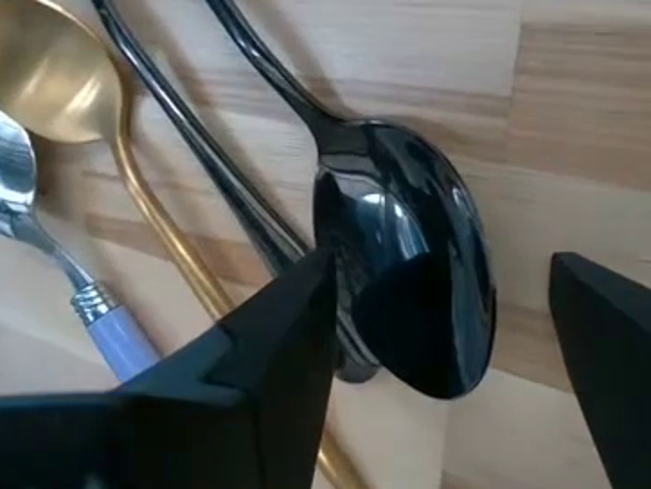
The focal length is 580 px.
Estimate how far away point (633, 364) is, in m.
0.08
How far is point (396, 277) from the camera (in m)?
0.10
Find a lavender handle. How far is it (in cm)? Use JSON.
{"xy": [128, 351], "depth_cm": 15.6}
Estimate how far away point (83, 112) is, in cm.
14.0
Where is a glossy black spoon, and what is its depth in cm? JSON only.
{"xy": [396, 216], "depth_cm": 10.4}
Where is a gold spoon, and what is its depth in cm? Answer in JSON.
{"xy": [40, 63], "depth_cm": 13.4}
